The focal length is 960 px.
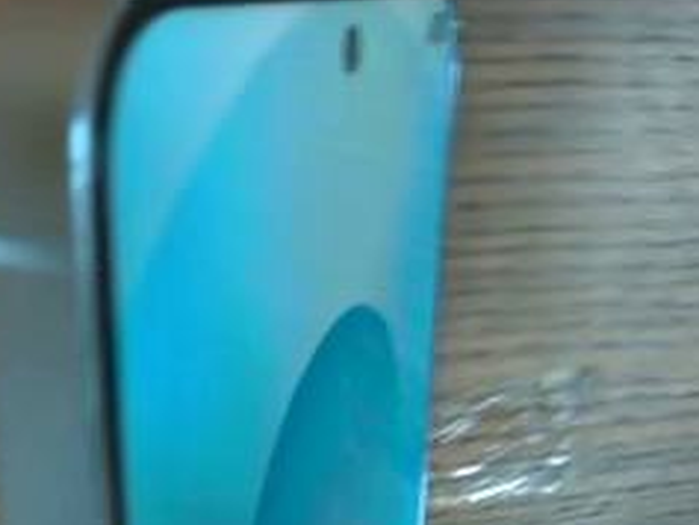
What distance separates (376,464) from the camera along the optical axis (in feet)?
0.311

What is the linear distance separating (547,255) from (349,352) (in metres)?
0.040

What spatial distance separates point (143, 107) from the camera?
6.7cm

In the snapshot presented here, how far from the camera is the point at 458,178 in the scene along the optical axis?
113 mm

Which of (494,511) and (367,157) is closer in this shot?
(367,157)

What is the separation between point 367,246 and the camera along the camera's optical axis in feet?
0.293

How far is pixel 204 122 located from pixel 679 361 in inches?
3.38

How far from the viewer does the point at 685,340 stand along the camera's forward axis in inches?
5.20

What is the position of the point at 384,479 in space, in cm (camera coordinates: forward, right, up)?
(9.8, 0.3, -2.2)

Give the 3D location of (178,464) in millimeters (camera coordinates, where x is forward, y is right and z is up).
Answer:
(69, -13, -15)

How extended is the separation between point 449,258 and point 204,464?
52 mm

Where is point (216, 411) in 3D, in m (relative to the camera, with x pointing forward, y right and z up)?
(0.072, -0.010, -0.011)

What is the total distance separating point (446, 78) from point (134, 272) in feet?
0.172

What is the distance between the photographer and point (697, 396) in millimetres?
136

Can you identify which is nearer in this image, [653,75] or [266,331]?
[266,331]

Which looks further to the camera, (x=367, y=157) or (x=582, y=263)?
(x=582, y=263)

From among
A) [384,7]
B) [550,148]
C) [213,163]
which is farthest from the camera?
[550,148]

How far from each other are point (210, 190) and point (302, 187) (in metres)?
0.011

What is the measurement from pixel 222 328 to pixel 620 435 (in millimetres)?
78

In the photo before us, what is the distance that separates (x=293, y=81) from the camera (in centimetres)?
7.8

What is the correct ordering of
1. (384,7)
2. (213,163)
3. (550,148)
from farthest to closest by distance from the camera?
(550,148)
(384,7)
(213,163)

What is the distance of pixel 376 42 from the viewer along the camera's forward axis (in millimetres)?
90

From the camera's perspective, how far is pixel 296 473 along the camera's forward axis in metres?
0.081
